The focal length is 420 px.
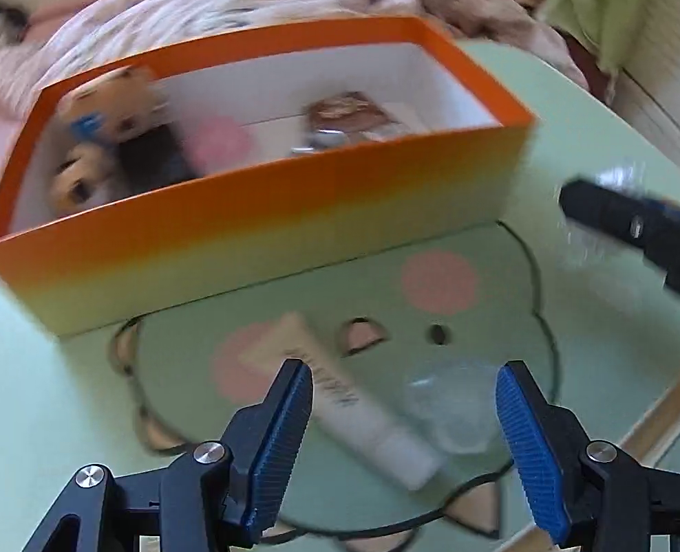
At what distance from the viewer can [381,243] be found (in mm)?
197

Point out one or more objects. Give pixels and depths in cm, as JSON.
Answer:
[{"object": "orange-rimmed cardboard box", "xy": [264, 217], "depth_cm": 15.6}, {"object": "white tube", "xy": [374, 423], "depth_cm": 15.5}]

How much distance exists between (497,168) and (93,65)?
0.478m

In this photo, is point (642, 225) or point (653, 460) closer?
point (642, 225)

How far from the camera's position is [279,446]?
0.279 feet

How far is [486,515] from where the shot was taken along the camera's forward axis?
0.135m

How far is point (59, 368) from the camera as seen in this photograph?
165 mm

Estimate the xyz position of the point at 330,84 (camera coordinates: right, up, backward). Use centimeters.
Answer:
(-0.9, 12.2, -25.1)

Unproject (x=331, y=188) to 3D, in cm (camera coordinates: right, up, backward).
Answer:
(-0.4, 3.3, -15.5)

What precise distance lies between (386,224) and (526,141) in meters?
0.075

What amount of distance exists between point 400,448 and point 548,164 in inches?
8.18

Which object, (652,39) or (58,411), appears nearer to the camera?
(58,411)

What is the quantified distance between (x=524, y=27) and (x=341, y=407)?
47.1cm

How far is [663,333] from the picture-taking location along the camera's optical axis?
0.177 metres

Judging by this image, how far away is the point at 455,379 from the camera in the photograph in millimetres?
168

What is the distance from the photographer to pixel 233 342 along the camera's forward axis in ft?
0.579

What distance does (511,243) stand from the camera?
210 millimetres

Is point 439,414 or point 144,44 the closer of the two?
point 439,414
